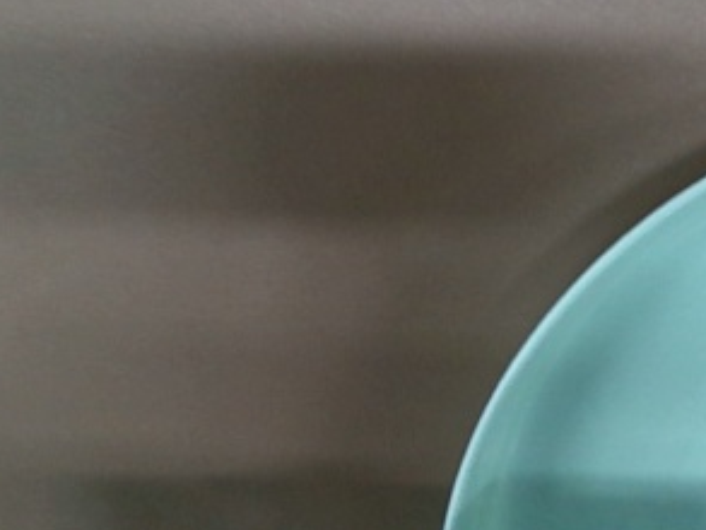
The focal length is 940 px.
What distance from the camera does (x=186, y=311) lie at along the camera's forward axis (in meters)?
0.170

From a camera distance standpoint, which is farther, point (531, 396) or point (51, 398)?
point (51, 398)

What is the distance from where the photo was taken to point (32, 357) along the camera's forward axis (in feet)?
0.578

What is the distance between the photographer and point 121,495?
0.183 m

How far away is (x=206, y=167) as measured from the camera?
0.162m

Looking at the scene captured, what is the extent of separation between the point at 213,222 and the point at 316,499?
0.184 feet

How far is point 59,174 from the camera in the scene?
0.541ft

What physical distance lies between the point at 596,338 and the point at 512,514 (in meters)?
0.037

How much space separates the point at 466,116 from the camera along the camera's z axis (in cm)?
15.4

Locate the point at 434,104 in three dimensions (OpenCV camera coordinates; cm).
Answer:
(1.4, -2.7, 15.4)

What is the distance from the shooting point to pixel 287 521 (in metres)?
0.182

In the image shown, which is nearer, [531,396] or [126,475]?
[531,396]

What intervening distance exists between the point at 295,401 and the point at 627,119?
0.254 feet

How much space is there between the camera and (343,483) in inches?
7.00

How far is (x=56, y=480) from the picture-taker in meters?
0.184

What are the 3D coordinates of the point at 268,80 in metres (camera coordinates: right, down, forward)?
(-0.013, -0.030, 0.156)

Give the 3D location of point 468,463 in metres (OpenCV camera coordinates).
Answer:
(0.019, 0.033, 0.154)

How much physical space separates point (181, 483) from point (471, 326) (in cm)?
6.2

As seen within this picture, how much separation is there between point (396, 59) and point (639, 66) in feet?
0.131
